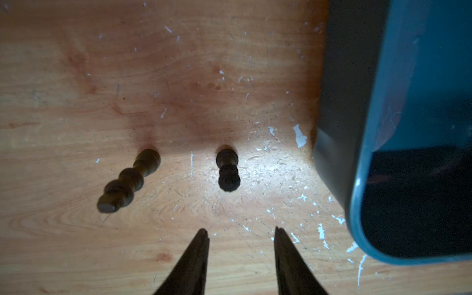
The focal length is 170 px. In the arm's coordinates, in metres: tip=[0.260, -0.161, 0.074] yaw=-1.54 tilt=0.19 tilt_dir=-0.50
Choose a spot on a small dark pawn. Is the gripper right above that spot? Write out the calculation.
Small dark pawn: pixel (227, 157)
Going straight down, the gripper lands at: (232, 183)
Offset right in the image ≈ -0.004 m
Offset up in the image ≈ 0.029 m
Image right, in the arm's axes = (cos(yaw), sin(yaw)) = (cos(-1.54), sin(-1.54)) = (0.031, -1.000)
Image up, in the arm's axes = (-sin(yaw), cos(yaw)) = (1.000, 0.031)
Move = offset right × image right + offset up × image up = -0.004 × (0.031, -1.000) + 0.029 × (1.000, 0.031) = (0.029, 0.005) m
New position = tip + move = (0.260, -0.161) + (0.029, 0.005) = (0.289, -0.156) m
Distance to move = √(0.029² + 0.005²) = 0.029 m
Lined up (within 0.02 m)? 0.029 ≥ 0.02, so no
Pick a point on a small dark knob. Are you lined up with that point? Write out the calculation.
Small dark knob: pixel (117, 197)
Going straight down, the gripper lands at: (232, 183)
Offset right in the image ≈ -0.064 m
Offset up in the image ≈ 0.024 m (measured in the arm's xy plane; from this camera angle, the point appears below the landing spot)
Image right, in the arm's axes = (cos(yaw), sin(yaw)) = (cos(-1.54), sin(-1.54)) = (0.031, -1.000)
Image up, in the arm's axes = (-sin(yaw), cos(yaw)) = (1.000, 0.031)
Move = offset right × image right + offset up × image up = -0.064 × (0.031, -1.000) + 0.024 × (1.000, 0.031) = (0.022, 0.065) m
New position = tip + move = (0.260, -0.161) + (0.022, 0.065) = (0.282, -0.096) m
Distance to move = √(0.022² + 0.065²) = 0.069 m
Lined up (within 0.02 m)? 0.069 ≥ 0.02, so no
